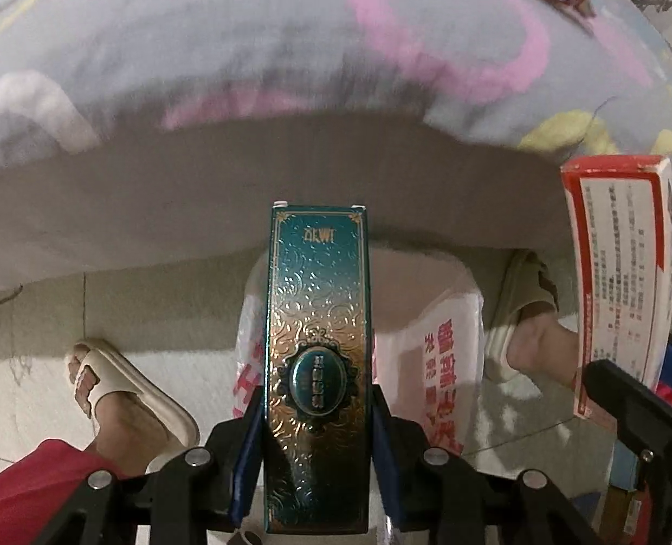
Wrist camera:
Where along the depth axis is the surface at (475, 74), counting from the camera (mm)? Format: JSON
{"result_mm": 107}

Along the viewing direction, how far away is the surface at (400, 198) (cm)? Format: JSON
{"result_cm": 21.2}

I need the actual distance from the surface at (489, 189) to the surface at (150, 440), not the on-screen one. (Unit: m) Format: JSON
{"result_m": 0.460}

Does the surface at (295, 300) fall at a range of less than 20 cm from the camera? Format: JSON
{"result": true}

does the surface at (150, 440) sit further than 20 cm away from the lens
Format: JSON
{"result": true}

